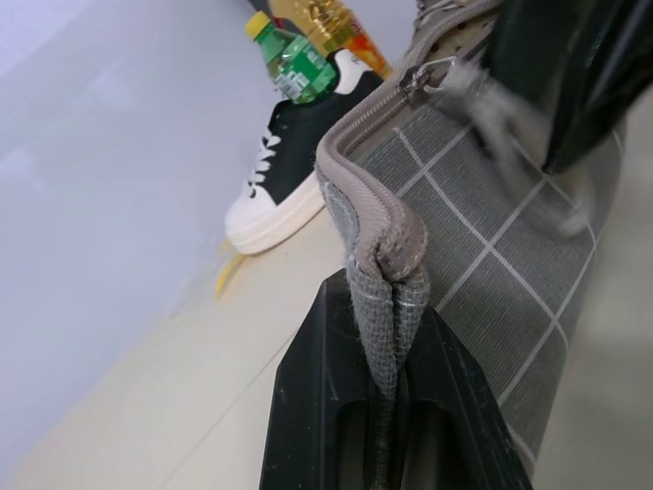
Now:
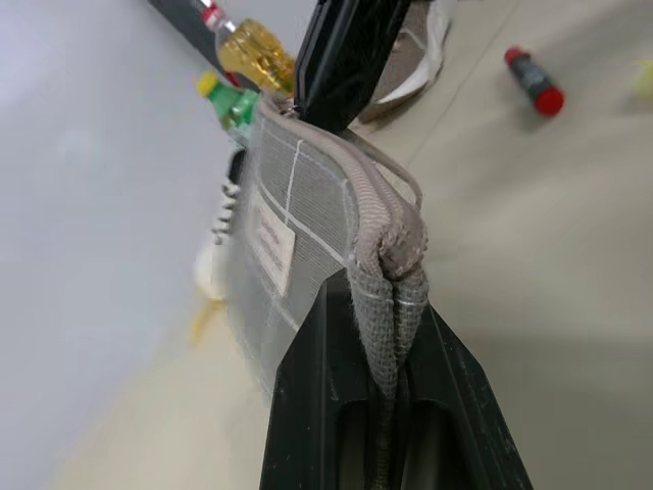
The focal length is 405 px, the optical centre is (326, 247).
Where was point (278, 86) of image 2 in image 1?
[328, 37]
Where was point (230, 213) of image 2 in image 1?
[268, 166]
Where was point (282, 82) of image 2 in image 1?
[333, 33]
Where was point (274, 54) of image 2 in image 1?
[326, 4]
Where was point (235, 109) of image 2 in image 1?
[284, 55]
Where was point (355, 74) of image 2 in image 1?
moved
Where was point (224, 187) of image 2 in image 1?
[264, 138]
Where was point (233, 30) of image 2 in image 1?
out of view
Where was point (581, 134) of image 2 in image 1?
out of view
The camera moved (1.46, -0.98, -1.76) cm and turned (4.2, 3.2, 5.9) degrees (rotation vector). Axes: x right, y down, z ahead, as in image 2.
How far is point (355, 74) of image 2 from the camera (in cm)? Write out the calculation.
In image 1: it moved, so can't triangulate
Depth ≈ 14.4 cm
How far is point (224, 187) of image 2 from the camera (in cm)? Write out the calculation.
In image 1: (264, 138)
Lens distortion: small
With the camera's turn undone = (264, 138) rotated by (-4.2, -3.2, -5.9) degrees = (233, 176)
Shift in y = 176 − 187 = -11 px
Pixels from centre = 176 − 247 = -71 px
Depth = (focal length × move down − pixels from centre × move ahead) / shift = (405 × (-0.98) − (-71) × (-1.76)) / (-11) = (-396.9 − 124.96) / (-11) = -521.86 / (-11) = 47.4 cm
